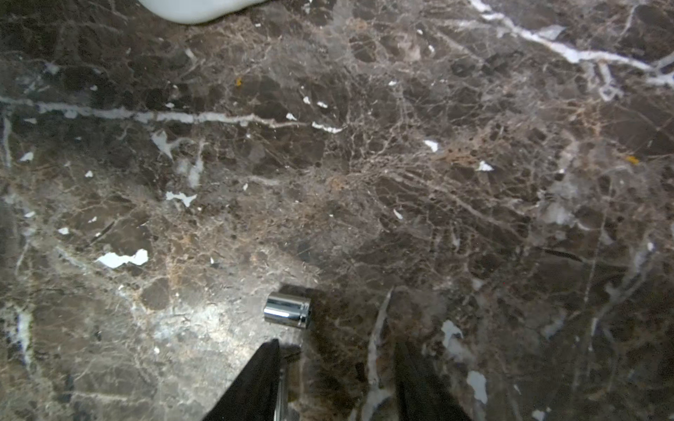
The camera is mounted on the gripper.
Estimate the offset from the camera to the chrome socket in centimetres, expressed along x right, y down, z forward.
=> (-2.1, 4.2, 11.0)
